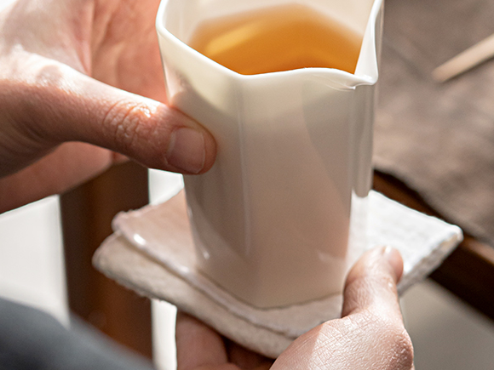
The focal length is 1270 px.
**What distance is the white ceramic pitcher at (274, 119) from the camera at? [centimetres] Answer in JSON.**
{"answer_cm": 35.2}

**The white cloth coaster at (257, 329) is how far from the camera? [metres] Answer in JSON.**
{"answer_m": 0.405}

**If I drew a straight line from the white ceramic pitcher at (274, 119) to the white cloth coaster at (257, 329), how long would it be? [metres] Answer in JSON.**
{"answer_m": 0.086}

